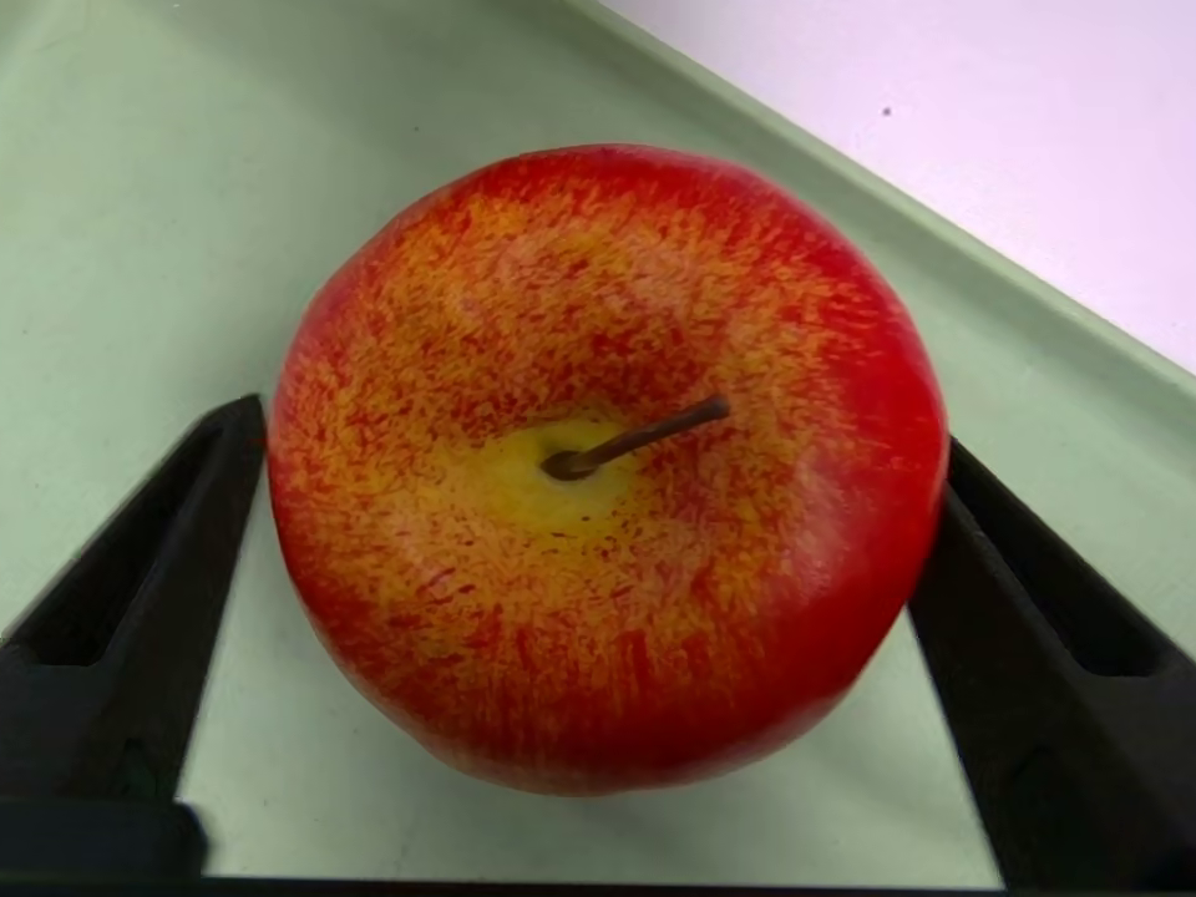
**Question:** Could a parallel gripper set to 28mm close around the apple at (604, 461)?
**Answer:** No.

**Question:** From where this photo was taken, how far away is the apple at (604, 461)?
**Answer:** Depth: 7.9cm.

